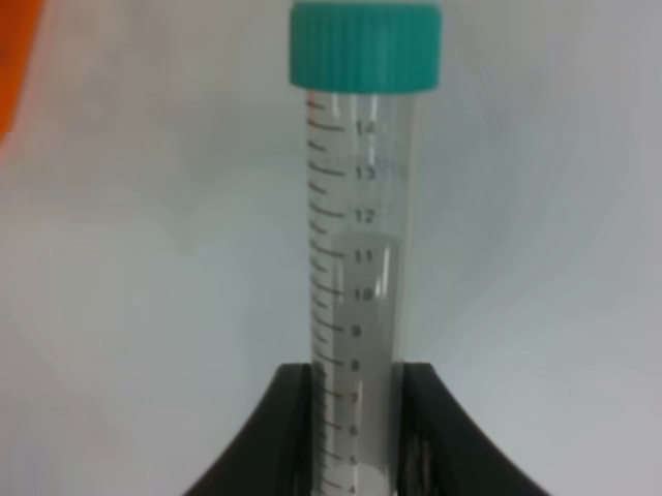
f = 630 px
[request] For this image, determine the depth of the point at [38, 424].
(A) 0.174 m
(B) 0.319 m
[reply] B
[request] Work out how far the point at [498, 123] is from the point at [237, 149].
(A) 0.248 m
(B) 0.131 m
[reply] B
[request] i need the depth for the point at [498, 123]
(A) 0.316 m
(B) 0.172 m
[reply] A
[request] Find the distance between the point at [223, 24] and the point at [472, 277].
(A) 0.087 m
(B) 0.176 m
[reply] B
[request] Estimate the distance from the camera to the point at [13, 81].
(A) 0.498 m
(B) 0.828 m
(C) 0.300 m
(D) 1.376 m
[reply] C
[request] What's the camera's distance to the point at [223, 24]?
(A) 0.308 m
(B) 0.145 m
(C) 0.068 m
[reply] A
[request] So how far away from us is the point at [596, 304] in this picture?
(A) 0.569 m
(B) 0.325 m
(C) 0.995 m
[reply] B
